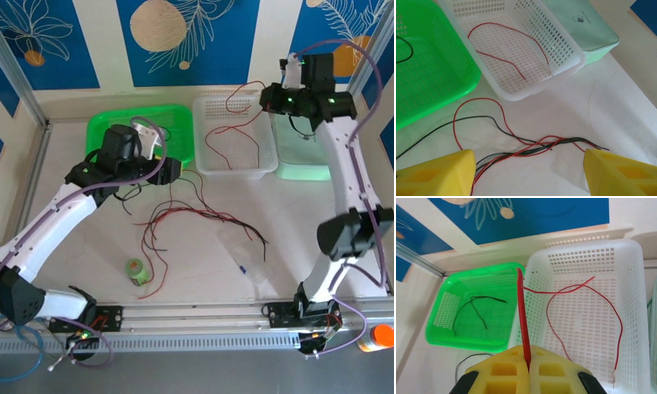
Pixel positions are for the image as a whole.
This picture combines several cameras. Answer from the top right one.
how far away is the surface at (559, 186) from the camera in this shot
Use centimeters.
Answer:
35.4 centimeters
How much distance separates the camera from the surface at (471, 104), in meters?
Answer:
0.369 meters
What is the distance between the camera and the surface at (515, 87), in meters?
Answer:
0.420 meters
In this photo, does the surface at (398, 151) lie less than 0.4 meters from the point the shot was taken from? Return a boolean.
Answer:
true
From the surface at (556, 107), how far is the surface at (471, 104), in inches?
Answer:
8.8 inches
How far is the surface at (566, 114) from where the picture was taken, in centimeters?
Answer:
44.2 centimeters
